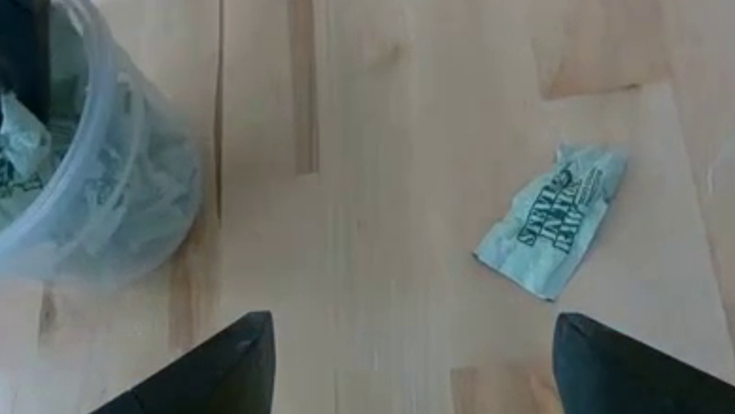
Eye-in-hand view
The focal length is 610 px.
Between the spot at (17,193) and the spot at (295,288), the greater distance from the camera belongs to the spot at (295,288).
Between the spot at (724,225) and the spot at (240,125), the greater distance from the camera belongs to the spot at (240,125).
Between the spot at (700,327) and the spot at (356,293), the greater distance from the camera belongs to the spot at (356,293).
